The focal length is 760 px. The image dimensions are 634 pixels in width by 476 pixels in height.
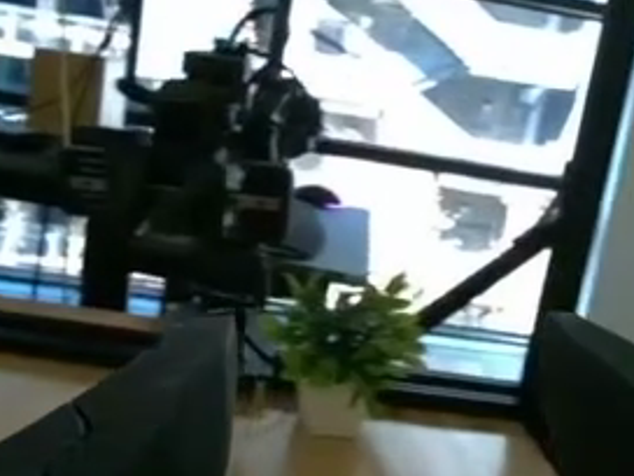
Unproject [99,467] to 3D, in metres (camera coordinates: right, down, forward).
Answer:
(-0.019, 0.019, 0.065)

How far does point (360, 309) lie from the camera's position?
72.8 centimetres

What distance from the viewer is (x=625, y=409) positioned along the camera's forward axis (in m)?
0.077

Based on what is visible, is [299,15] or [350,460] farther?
[299,15]

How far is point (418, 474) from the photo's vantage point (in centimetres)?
70.2

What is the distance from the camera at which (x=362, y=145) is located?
297.1 centimetres

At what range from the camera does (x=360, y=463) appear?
2.306 feet

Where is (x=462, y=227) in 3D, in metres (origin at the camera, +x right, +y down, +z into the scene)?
(0.584, -0.043, 3.027)

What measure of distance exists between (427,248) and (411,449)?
232.4 centimetres

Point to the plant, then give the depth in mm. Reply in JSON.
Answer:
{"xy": [343, 339], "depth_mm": 715}

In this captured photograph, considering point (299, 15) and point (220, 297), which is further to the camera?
point (299, 15)

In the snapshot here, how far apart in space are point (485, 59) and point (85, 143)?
2100mm

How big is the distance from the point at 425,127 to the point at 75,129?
1.966m

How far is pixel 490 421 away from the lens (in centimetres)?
85.0

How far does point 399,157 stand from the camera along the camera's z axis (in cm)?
299.0

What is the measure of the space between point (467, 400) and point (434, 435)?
3.65 inches

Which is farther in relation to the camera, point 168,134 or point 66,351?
point 66,351

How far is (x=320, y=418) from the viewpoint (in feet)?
2.473
